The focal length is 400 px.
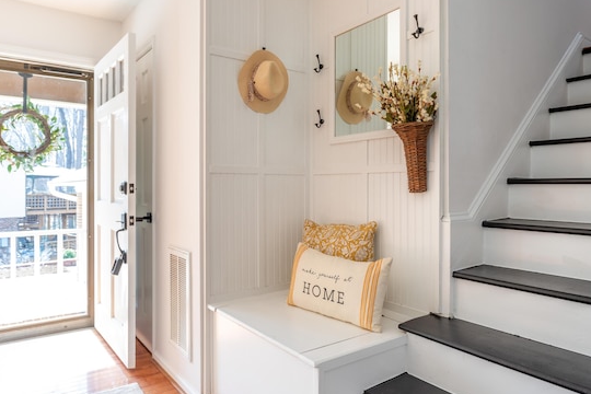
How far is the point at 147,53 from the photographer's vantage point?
9.26 ft

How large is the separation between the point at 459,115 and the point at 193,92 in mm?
1376

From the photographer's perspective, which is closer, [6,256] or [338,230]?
[338,230]

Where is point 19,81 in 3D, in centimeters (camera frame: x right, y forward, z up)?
(-220, 308, 92)

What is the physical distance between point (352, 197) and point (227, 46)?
3.55ft

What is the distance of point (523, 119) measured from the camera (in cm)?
214

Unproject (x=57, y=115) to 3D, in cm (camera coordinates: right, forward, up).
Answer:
(-199, 325, 68)

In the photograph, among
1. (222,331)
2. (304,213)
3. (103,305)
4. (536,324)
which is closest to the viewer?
(536,324)

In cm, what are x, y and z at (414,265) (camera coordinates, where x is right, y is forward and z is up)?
(56, 189, -32)

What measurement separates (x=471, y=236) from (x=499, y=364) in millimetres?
610

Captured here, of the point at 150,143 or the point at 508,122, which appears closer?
the point at 508,122

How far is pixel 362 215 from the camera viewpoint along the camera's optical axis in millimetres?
2147

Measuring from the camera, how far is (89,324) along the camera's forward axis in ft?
10.9

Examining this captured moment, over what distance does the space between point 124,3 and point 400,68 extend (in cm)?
227

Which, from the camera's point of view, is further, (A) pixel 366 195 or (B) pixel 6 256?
(B) pixel 6 256

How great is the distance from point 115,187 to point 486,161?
2.29 m

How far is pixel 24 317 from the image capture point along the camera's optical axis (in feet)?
10.5

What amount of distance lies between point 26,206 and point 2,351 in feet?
3.63

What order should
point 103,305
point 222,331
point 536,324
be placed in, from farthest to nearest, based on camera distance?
point 103,305 → point 222,331 → point 536,324

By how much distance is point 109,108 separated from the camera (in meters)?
2.74

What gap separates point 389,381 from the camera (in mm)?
1649

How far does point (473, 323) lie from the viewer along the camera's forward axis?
171cm

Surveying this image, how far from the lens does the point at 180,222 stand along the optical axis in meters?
2.33
